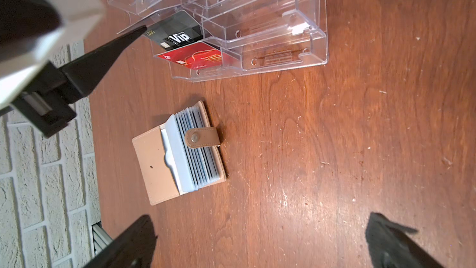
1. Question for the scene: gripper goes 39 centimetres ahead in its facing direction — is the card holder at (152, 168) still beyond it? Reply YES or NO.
NO
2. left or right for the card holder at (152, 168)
left
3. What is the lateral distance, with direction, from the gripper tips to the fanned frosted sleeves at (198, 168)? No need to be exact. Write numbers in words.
eight centimetres left
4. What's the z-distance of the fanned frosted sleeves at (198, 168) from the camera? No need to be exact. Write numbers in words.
twenty-seven centimetres
